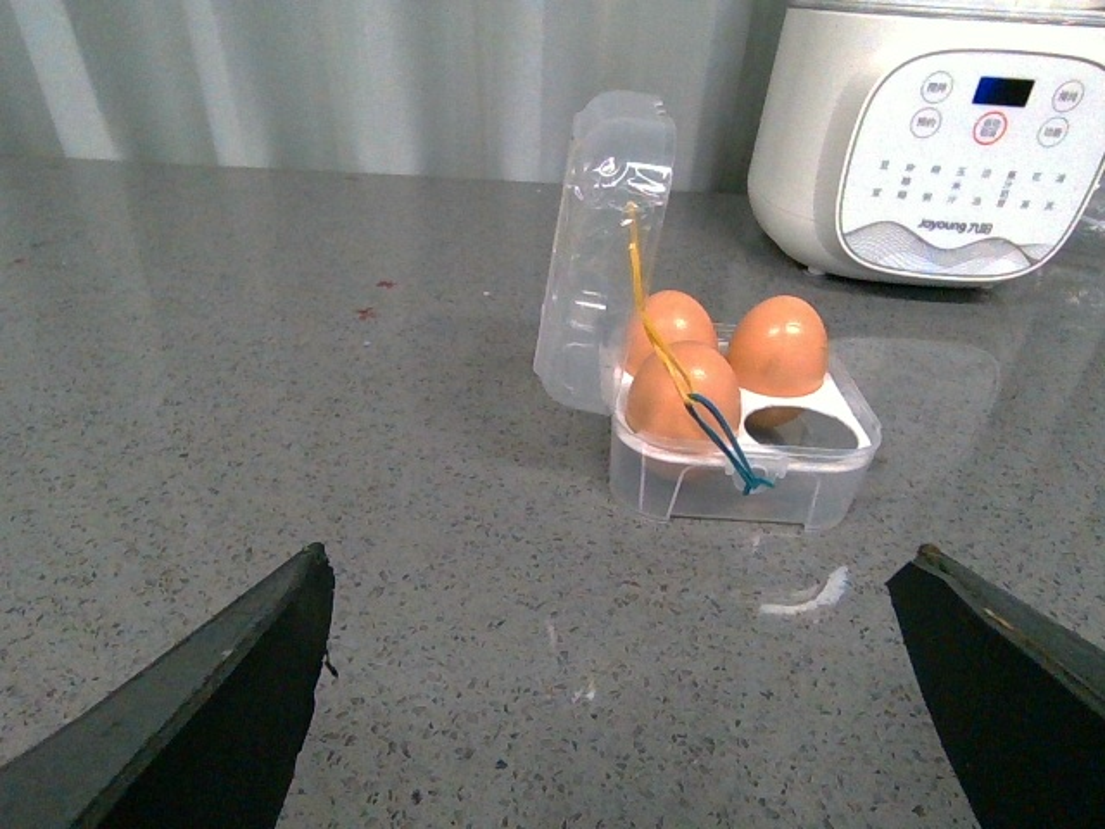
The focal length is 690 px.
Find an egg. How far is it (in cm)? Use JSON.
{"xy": [777, 354], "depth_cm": 28.0}
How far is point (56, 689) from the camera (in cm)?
18.9
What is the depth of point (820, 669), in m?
0.21
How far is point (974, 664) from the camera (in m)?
0.08
